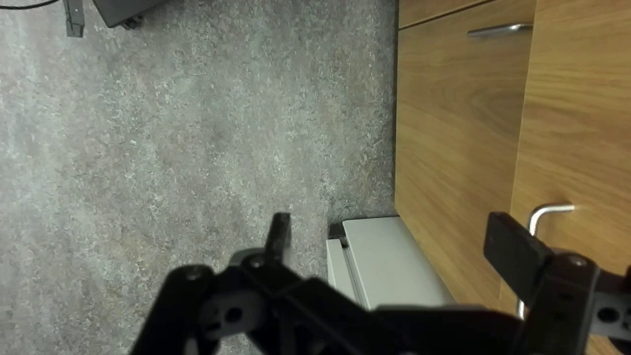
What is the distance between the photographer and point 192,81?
0.96 meters

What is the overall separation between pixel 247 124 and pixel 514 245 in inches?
36.01

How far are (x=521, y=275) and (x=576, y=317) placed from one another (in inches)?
1.96

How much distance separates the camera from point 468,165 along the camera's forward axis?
1.654 feet

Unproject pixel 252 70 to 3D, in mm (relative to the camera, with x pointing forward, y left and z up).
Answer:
(953, 169, 283)

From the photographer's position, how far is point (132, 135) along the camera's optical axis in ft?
3.27

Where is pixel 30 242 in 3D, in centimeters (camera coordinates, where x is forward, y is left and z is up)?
(108.8, 86.0, -19.5)

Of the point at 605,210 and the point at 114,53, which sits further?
the point at 114,53

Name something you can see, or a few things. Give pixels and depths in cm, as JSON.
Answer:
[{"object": "handle", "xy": [549, 208], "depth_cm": 28.6}]

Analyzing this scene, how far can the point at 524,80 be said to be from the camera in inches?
14.36

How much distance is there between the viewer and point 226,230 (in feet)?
3.59

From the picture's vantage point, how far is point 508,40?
1.283 feet

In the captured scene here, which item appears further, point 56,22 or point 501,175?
point 56,22

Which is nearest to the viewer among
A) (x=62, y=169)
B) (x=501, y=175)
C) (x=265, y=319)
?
(x=265, y=319)

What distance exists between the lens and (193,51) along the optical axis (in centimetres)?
93.5

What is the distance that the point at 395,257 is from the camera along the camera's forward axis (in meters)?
0.86

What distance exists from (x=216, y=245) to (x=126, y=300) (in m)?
0.36

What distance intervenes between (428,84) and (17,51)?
3.334 ft
